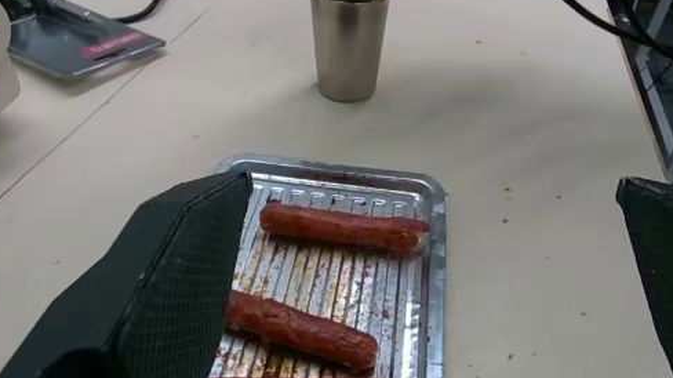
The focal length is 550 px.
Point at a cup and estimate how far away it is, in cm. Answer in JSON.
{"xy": [348, 20], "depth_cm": 40.4}
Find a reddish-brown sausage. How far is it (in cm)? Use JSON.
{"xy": [400, 236], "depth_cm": 31.7}
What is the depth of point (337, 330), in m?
0.26
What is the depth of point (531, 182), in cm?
38.2
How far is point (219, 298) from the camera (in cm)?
8.5
